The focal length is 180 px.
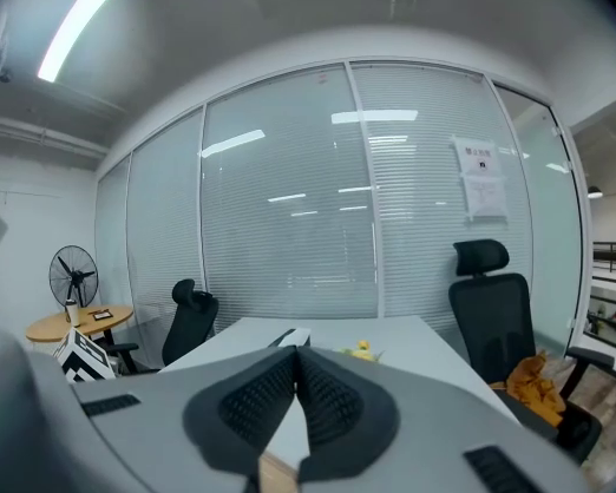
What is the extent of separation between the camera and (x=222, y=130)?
108.2 cm

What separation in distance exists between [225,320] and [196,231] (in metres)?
0.638

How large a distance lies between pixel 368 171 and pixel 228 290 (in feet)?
3.568

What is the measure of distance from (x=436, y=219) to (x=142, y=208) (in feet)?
7.323

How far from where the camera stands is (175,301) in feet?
3.132

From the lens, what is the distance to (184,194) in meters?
1.127

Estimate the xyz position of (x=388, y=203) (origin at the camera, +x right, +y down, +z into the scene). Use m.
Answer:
(0.425, -0.229, 0.886)

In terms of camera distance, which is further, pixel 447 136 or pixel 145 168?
pixel 145 168

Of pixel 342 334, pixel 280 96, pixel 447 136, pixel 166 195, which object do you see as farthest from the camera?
pixel 166 195

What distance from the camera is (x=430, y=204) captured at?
84.7 cm

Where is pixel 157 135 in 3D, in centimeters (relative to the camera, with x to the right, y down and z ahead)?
(-142.7, -110.5, 123.8)

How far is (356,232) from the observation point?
0.910 meters

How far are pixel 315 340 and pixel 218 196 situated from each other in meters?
1.026

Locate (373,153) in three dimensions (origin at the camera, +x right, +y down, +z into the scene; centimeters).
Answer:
(36.3, -51.3, 90.2)

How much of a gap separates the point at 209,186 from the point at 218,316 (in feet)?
2.901

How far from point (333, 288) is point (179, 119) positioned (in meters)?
1.870

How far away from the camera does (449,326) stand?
0.803 meters

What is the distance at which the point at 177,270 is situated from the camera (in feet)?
3.706

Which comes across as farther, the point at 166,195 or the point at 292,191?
the point at 166,195

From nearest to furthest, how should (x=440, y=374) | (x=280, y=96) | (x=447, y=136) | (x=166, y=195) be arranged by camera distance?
(x=440, y=374) < (x=447, y=136) < (x=280, y=96) < (x=166, y=195)

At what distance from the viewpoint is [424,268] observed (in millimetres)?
847

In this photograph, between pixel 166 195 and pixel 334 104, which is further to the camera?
pixel 166 195

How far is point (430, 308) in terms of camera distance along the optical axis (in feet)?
2.729
